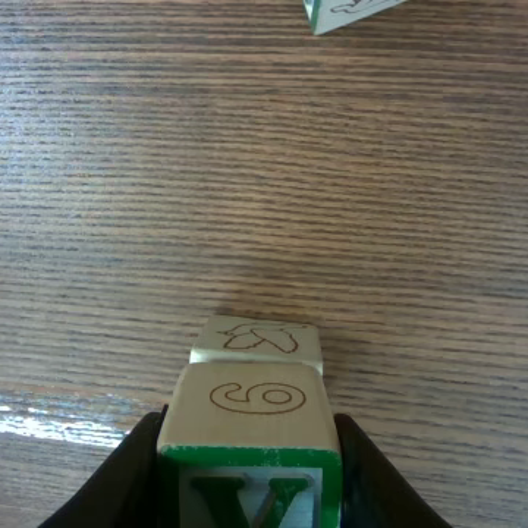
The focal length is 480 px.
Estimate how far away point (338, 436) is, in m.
0.083
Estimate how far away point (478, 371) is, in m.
0.133
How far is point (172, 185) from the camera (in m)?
0.132
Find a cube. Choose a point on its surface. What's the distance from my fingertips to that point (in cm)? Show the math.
Where the fingertips would meet: pixel (249, 437), depth ≈ 9.5 cm
Cube: pixel (250, 464), depth ≈ 7.8 cm
Ahead = object depth - fingertip depth = 7.8 - 9.5 = -1.7 cm
Right of the fingertips ≈ 0.0 cm
Down from the fingertips ≈ -0.2 cm
Distance = sqrt(ahead^2 + right^2 + down^2) = sqrt((-1.7)^2 + 0.0^2 + (-0.2)^2) = 1.7 cm
